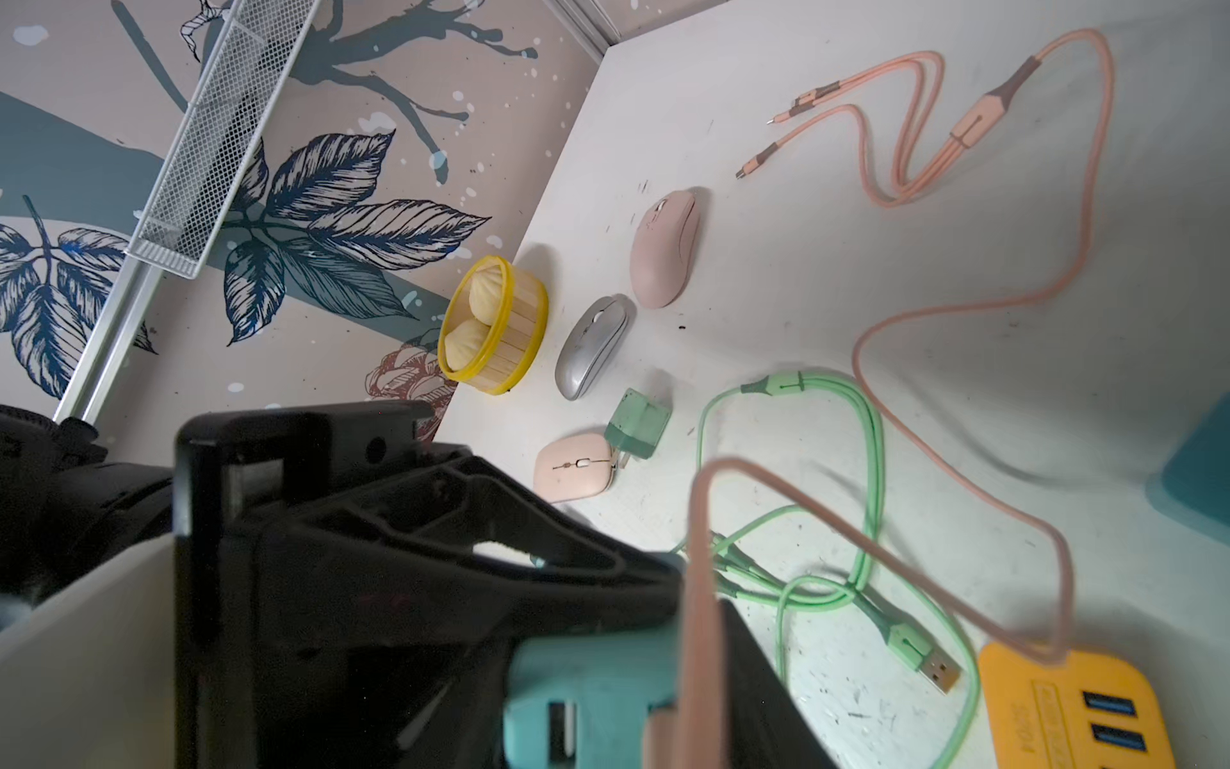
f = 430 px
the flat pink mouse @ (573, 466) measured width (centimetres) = 5.7
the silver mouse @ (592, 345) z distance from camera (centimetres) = 43.9
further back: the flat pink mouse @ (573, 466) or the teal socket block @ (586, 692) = flat pink mouse
